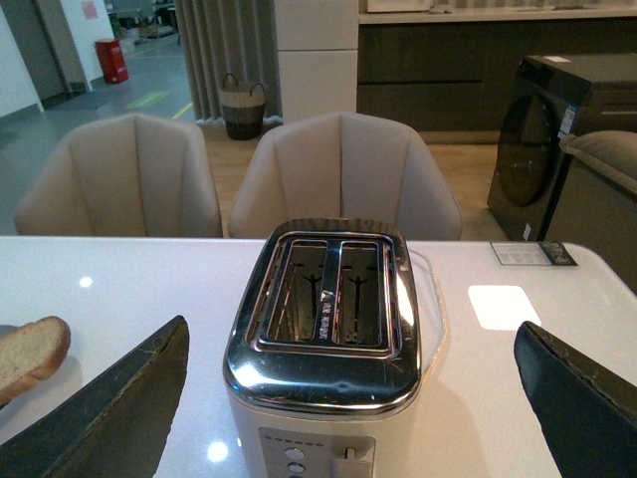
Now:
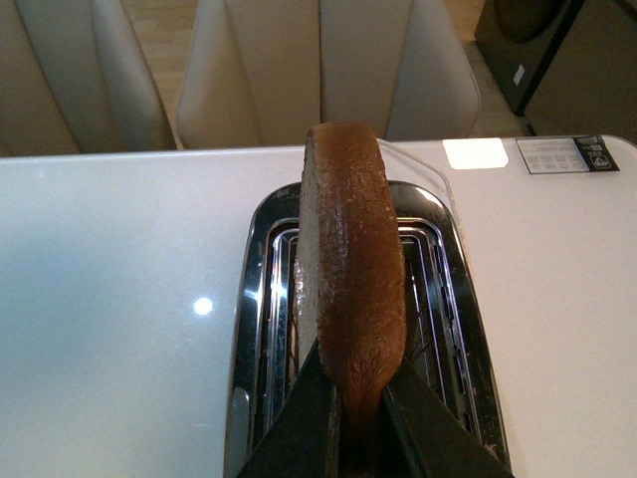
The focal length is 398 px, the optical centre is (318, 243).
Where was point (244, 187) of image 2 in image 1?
hidden
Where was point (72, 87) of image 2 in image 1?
[157, 201]
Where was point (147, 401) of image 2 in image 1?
hidden
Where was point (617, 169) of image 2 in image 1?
[576, 265]
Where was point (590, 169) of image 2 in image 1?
[552, 264]
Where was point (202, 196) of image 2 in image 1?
[239, 266]
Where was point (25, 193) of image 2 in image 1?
[110, 258]
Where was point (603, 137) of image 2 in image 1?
[564, 244]
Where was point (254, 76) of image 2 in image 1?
[289, 196]
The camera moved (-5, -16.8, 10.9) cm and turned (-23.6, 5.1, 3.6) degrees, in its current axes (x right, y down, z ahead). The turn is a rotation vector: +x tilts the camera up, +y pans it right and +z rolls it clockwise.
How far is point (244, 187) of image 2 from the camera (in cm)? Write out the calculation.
Same point in image 1: hidden, so can't triangulate
Depth by eye ≈ 55.2 cm
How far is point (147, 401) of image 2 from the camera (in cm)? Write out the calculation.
Same point in image 1: hidden, so can't triangulate
Depth by eye ≈ 40.1 cm
